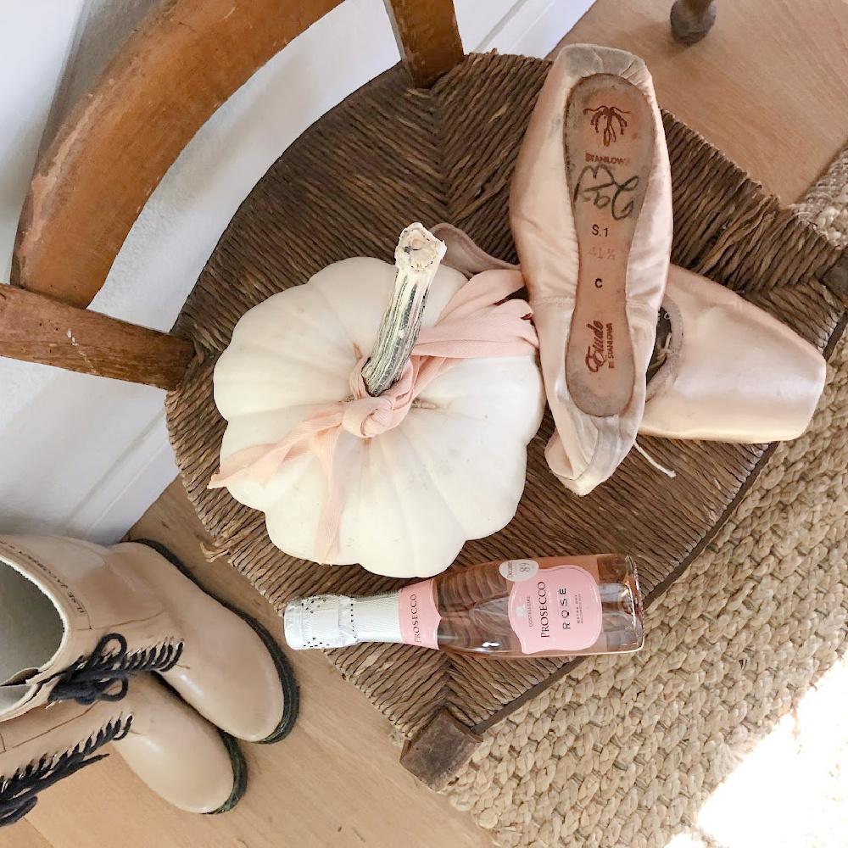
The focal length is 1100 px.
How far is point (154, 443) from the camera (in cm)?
87.1
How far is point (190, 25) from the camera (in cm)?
51.3
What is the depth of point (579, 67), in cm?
60.3
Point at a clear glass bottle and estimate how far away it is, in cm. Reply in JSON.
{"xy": [491, 610], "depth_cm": 61.3}
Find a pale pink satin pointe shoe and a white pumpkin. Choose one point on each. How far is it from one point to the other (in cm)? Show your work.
Pale pink satin pointe shoe: pixel (594, 251), depth ≈ 61.6 cm
White pumpkin: pixel (395, 464), depth ≈ 56.9 cm
Offset across the image ≈ 16.2 cm
Depth offset = 61.6 − 56.9 = 4.7 cm
Distance = √(offset across the image² + depth offset²) = √(16.2² + 4.7²) = 16.9 cm
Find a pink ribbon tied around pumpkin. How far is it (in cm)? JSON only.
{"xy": [384, 412], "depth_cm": 52.5}
